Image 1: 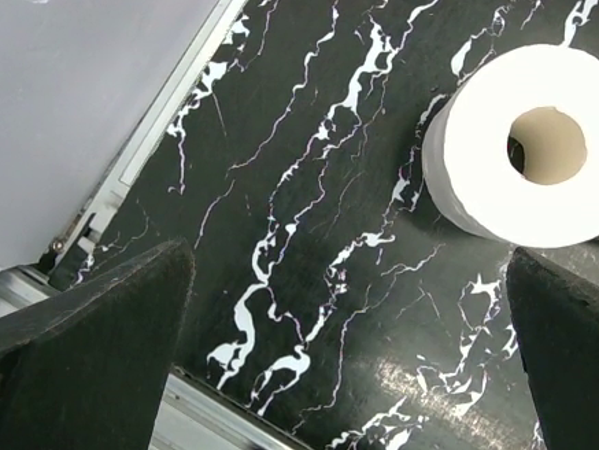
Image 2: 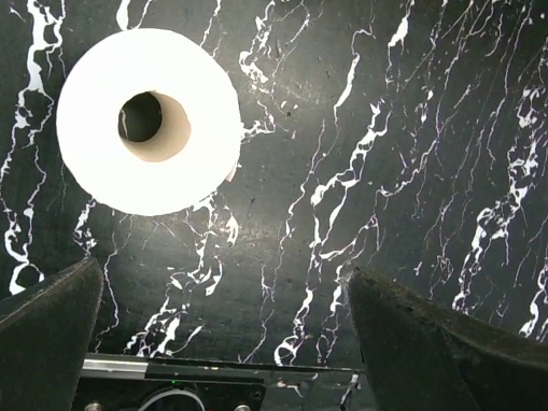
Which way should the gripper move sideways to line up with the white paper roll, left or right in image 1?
right
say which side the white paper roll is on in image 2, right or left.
left
